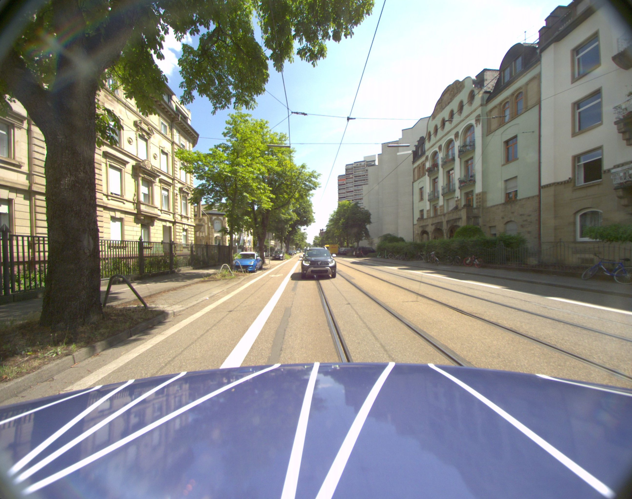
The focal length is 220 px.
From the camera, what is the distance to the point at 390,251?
99.8ft

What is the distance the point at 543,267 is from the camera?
42.8ft

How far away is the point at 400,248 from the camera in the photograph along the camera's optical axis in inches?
1082

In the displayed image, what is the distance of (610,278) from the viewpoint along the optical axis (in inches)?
326

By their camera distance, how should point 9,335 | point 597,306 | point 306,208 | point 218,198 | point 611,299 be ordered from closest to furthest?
point 9,335, point 597,306, point 611,299, point 218,198, point 306,208

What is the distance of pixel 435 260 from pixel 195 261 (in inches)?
737

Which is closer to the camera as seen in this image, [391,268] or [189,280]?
[189,280]

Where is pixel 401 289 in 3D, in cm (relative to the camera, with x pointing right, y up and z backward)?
(329, -149, -872)

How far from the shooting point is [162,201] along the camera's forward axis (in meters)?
22.6

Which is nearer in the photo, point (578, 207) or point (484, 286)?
point (484, 286)

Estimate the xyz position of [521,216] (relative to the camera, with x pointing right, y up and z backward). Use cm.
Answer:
(1673, 290, -1818)

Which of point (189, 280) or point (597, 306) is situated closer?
point (597, 306)

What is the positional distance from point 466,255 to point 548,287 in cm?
798

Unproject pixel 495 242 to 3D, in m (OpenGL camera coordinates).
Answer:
(13.02, 0.69, -16.20)

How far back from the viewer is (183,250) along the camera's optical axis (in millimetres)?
15344

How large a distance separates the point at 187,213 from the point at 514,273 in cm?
3063

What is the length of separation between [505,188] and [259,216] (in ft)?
75.8

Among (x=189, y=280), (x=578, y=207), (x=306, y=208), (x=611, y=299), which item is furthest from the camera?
(x=306, y=208)

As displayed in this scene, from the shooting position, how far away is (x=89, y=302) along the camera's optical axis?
4.14 meters

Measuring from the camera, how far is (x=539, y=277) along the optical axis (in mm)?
10696

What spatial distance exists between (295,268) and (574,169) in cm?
2069

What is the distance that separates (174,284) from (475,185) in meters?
27.0

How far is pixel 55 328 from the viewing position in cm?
370
